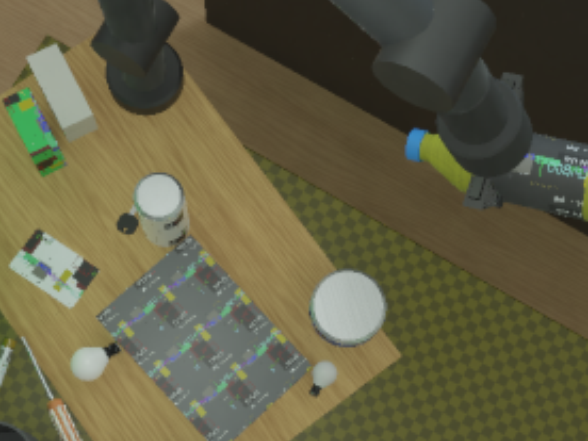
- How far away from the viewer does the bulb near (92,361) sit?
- 5 ft
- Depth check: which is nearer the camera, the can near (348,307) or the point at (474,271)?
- the can near (348,307)
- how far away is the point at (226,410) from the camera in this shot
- 5 ft
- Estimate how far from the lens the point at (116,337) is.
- 5 ft
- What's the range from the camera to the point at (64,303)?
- 5 ft
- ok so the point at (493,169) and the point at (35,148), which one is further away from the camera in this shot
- the point at (35,148)
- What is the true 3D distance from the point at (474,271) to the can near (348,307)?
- 3 ft
